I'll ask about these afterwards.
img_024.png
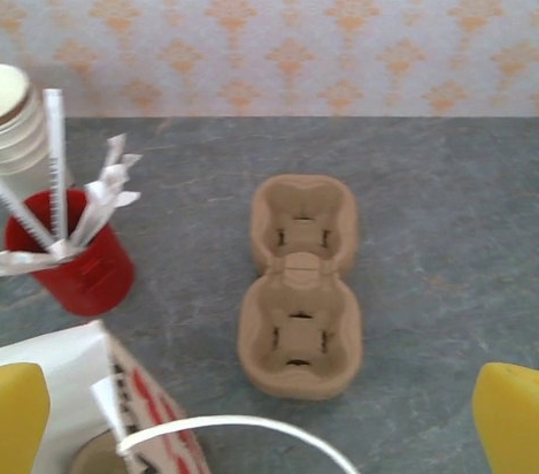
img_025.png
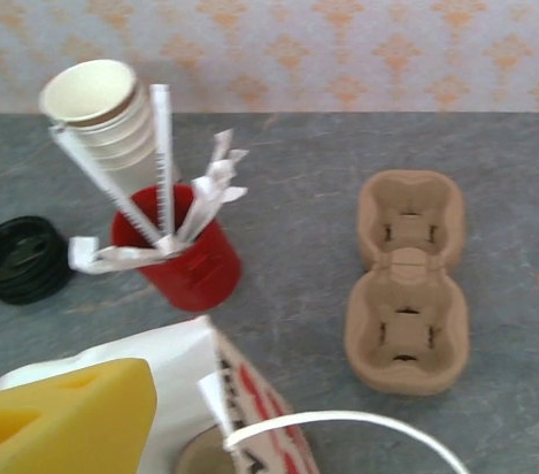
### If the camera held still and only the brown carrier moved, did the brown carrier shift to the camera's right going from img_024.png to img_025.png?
Yes.

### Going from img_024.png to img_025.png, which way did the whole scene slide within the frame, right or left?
Right.

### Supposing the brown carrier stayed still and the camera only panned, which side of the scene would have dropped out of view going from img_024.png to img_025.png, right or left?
Right.

